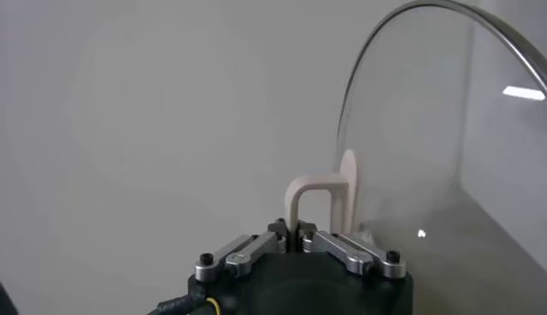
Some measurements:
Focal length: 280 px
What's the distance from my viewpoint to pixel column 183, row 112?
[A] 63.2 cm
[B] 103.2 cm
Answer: [A]
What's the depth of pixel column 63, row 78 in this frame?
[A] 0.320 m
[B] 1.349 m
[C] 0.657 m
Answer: [C]
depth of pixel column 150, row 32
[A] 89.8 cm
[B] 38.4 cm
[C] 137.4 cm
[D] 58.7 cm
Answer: [D]
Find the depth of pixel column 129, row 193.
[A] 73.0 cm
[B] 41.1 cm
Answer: [A]
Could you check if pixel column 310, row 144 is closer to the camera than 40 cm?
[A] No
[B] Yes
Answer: [A]
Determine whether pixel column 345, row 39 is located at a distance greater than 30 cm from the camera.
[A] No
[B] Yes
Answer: [B]
